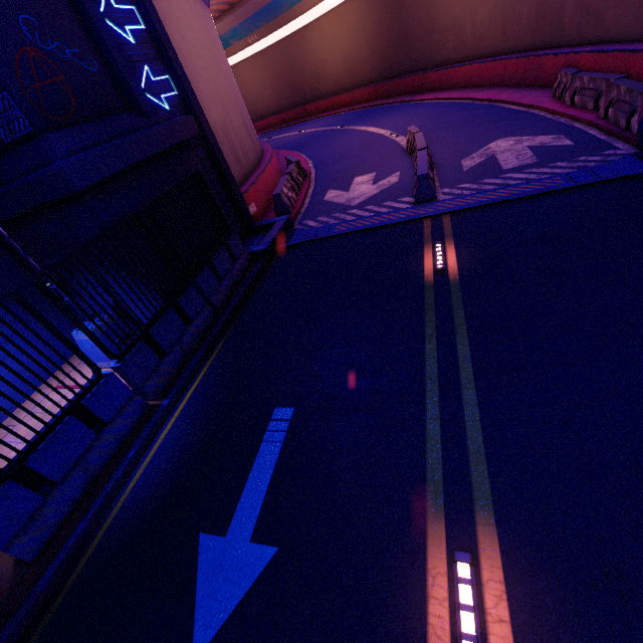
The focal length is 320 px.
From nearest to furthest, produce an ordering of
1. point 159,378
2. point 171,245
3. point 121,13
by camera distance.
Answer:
point 159,378, point 171,245, point 121,13

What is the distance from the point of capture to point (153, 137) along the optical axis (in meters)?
7.44

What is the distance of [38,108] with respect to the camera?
5953 millimetres

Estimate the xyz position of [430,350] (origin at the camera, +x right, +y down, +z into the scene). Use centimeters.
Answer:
(177, 46, 521)

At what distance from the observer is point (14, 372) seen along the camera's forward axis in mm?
4414

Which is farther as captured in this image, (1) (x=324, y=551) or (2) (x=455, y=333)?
(2) (x=455, y=333)

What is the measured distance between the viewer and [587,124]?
33.7 feet

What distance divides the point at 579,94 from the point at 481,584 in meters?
15.2

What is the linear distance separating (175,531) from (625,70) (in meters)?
17.3

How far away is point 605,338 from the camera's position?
14.4 ft

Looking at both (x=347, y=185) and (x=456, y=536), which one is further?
(x=347, y=185)

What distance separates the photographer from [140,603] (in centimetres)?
371

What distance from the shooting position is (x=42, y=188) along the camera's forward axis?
5930 mm

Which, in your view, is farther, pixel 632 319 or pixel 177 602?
pixel 632 319

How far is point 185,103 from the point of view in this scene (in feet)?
31.1

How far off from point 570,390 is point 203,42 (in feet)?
53.4

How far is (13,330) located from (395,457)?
5433mm

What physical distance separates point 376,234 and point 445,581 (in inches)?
305

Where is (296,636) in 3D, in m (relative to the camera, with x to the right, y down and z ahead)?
(-0.23, 2.99, 3.05)

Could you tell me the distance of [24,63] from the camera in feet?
19.1

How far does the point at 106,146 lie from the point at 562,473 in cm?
902

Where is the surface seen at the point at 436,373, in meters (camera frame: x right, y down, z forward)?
(1.73, 0.78, 4.83)

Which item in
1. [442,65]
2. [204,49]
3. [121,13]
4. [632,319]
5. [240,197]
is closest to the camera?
[632,319]
